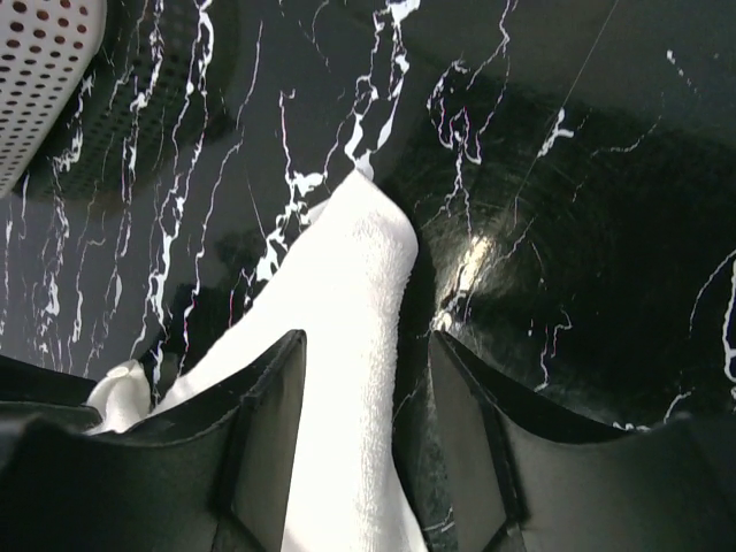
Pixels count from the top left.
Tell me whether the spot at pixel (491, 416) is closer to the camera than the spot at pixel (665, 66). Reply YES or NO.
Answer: YES.
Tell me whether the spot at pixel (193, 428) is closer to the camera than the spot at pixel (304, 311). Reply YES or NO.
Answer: YES.
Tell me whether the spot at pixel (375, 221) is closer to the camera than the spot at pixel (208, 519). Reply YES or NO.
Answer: NO.
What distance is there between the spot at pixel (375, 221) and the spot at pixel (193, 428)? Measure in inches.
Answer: 4.9 in.
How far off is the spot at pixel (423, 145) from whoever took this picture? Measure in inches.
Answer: 7.0 in.
